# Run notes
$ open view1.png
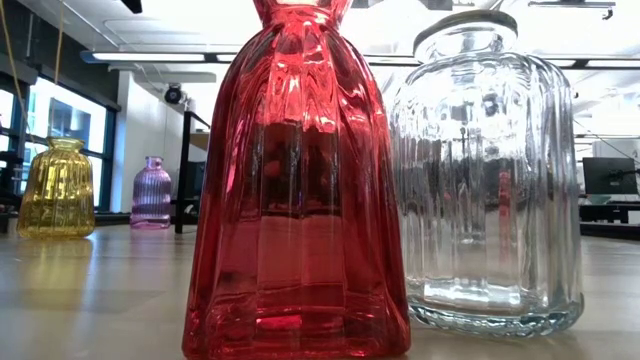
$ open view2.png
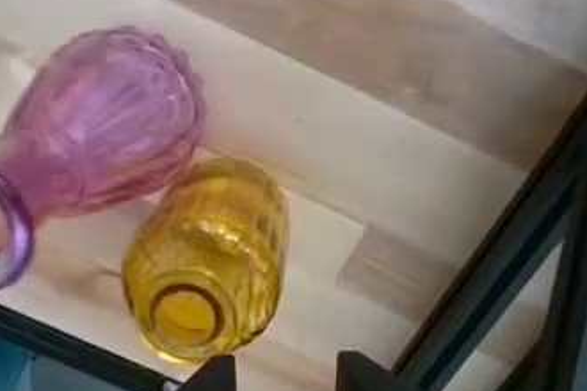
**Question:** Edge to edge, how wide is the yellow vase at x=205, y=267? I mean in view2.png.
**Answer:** 2.4 inches

